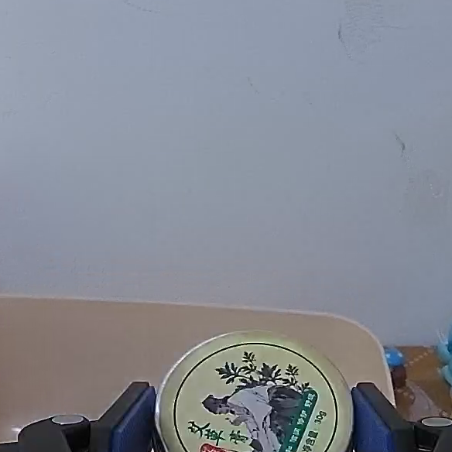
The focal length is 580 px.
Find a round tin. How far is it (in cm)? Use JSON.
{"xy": [252, 412], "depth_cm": 12.8}
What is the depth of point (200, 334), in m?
0.352
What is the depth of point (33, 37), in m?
0.403
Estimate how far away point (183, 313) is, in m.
0.349
